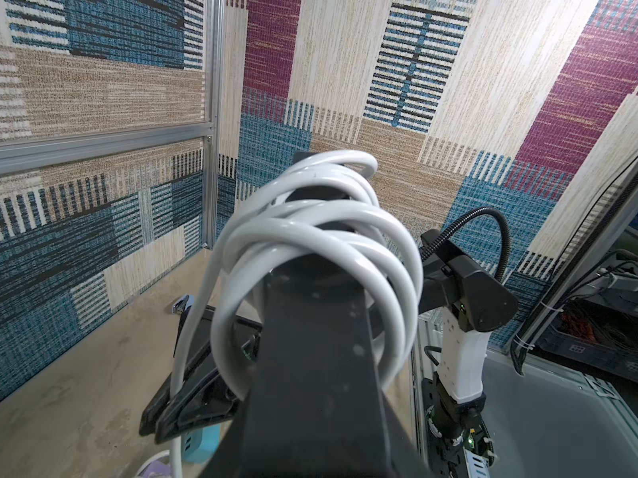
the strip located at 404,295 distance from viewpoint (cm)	10
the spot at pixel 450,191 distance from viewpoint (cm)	67
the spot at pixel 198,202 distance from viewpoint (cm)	83
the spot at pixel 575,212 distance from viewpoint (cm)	64
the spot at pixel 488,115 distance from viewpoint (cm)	59
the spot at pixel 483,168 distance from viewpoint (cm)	64
